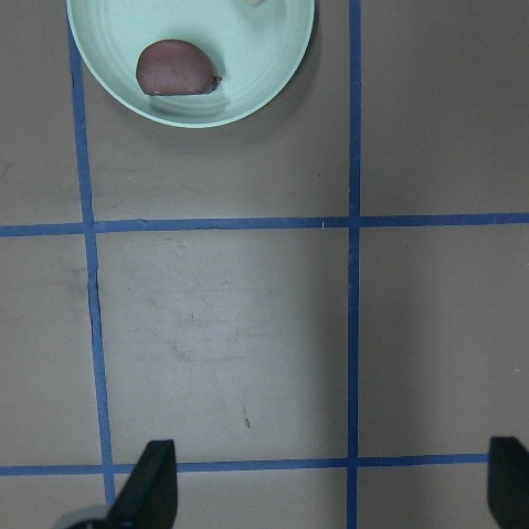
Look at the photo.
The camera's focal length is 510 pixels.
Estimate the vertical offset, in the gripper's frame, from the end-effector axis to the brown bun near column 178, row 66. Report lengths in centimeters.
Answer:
Up: 18.9 cm
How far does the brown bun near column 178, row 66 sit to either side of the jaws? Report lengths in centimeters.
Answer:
Left: 10.0 cm
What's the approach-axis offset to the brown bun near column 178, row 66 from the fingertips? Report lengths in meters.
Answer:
0.265 m
